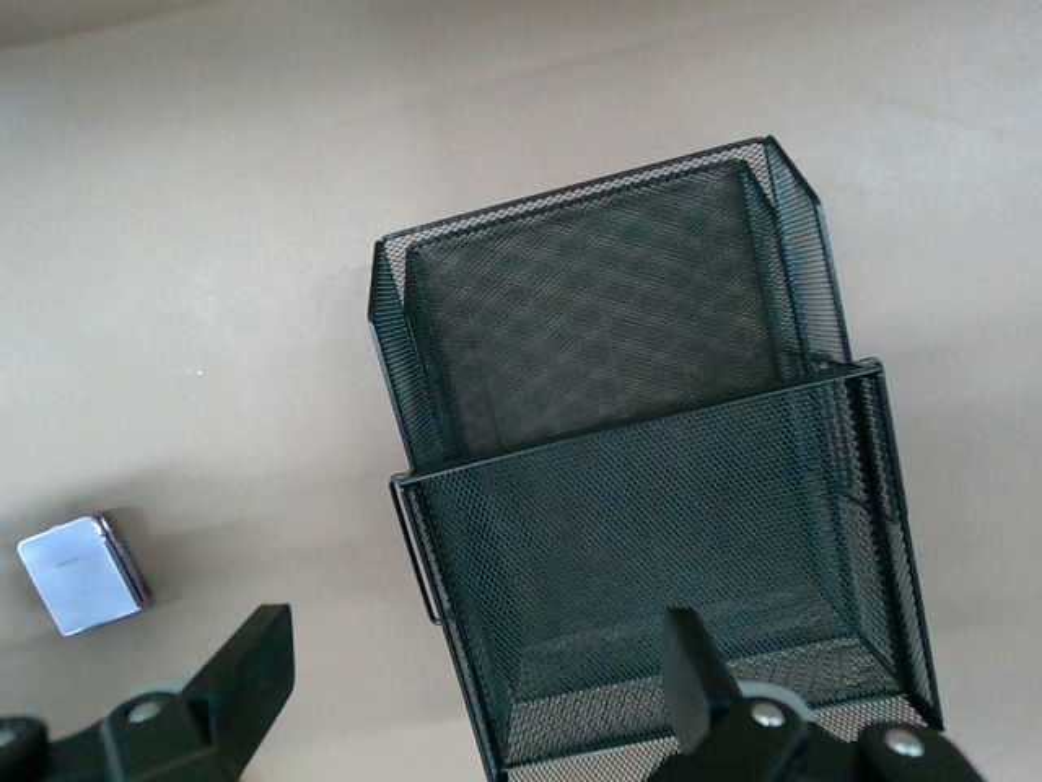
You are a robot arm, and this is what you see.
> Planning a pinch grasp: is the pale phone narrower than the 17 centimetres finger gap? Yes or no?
yes
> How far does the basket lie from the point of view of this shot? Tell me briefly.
I'd estimate 46.8 centimetres.
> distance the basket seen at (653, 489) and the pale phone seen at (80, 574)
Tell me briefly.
The distance is about 45.7 centimetres.
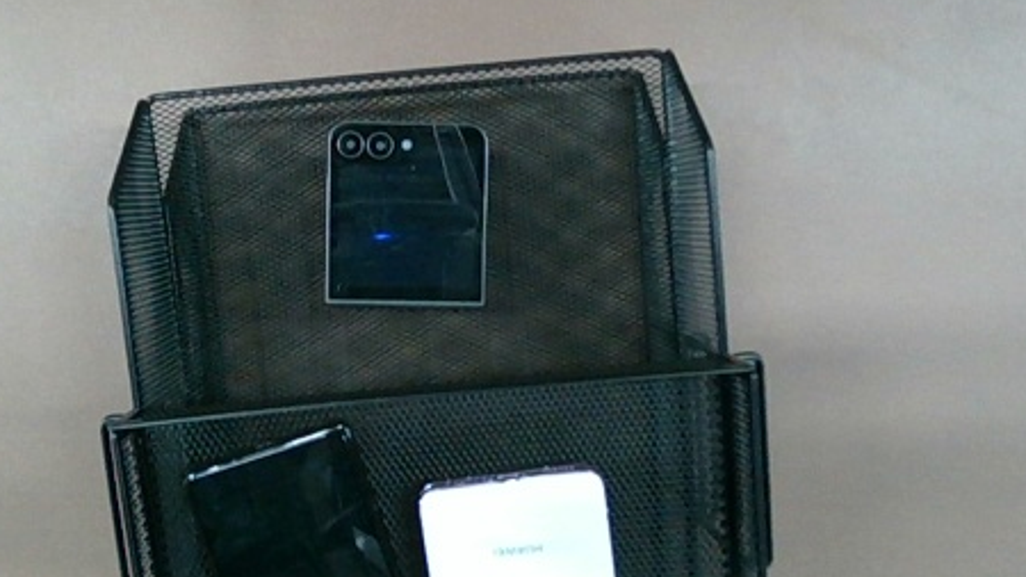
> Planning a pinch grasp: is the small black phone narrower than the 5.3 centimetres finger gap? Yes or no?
no
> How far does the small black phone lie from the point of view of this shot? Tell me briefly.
I'd estimate 39.8 centimetres.
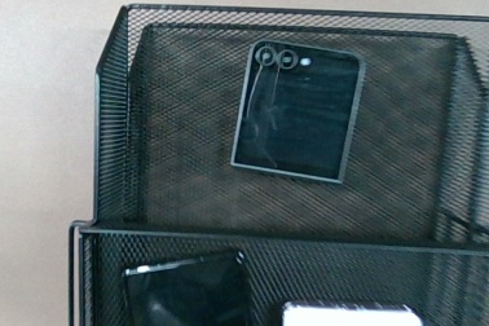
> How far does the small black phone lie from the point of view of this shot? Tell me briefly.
I'd estimate 32.0 centimetres.
